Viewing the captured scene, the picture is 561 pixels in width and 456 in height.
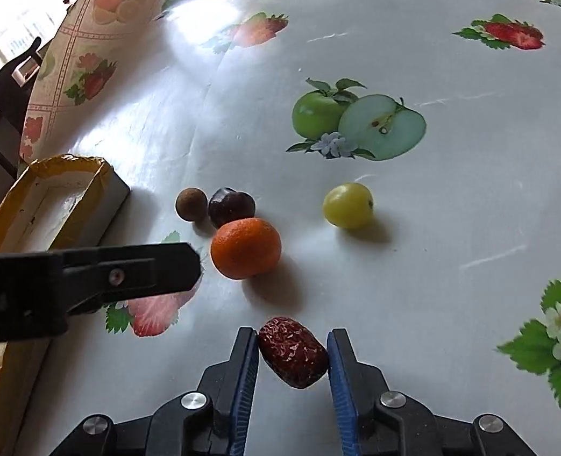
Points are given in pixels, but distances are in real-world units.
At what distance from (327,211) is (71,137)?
0.387 m

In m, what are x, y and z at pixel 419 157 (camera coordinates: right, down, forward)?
(0.083, -0.044, 0.183)

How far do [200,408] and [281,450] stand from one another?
6.9cm

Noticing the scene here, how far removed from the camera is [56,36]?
1.132ft

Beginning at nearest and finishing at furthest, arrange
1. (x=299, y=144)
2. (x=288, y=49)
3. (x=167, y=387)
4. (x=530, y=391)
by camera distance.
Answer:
(x=530, y=391), (x=167, y=387), (x=299, y=144), (x=288, y=49)

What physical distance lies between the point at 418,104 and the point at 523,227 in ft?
0.374

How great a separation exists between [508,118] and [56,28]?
63.76 inches

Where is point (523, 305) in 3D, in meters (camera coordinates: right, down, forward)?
(0.106, 0.032, 0.113)

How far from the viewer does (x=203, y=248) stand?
20.7 cm

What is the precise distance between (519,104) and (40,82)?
0.569 m

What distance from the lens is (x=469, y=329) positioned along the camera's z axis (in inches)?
4.69

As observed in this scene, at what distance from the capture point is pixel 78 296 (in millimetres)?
66

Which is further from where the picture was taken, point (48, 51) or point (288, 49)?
point (48, 51)

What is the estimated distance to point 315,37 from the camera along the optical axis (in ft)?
0.889

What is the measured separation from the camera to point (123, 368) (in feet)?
0.569

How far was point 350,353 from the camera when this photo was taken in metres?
0.098

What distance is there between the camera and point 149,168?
269mm

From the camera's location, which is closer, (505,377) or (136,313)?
(505,377)

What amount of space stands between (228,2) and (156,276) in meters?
0.397

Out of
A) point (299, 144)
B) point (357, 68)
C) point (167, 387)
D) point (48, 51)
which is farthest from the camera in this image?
point (48, 51)

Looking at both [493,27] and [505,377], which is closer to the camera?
[505,377]

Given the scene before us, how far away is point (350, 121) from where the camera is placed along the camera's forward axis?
0.701 ft

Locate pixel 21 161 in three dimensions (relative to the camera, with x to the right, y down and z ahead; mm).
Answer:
(-394, -110, 385)
